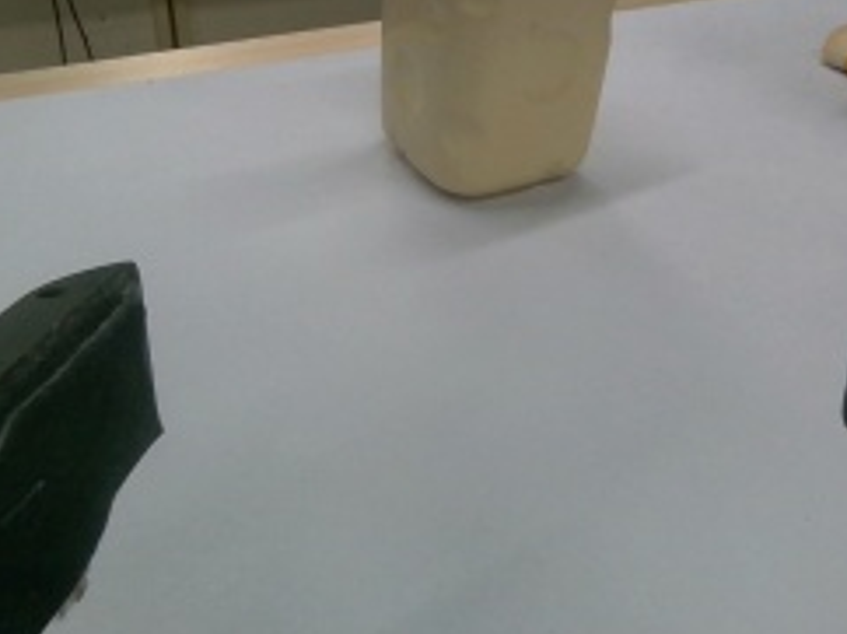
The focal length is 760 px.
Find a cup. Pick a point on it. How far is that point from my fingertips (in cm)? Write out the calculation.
Where the fingertips would meet: pixel (489, 292), depth ≈ 11.4 cm
Cup: pixel (495, 47), depth ≈ 29.2 cm
Ahead = object depth − fingertip depth = 29.2 − 11.4 = 17.8 cm
Right of the fingertips ≈ 1.7 cm
Down from the fingertips ≈ -8.2 cm
Distance = √(ahead² + right² + down²) = √(17.8² + 1.7² + (-8.2)²) = 19.7 cm
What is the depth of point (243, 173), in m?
0.347
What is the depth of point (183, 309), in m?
0.268
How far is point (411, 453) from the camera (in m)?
0.221
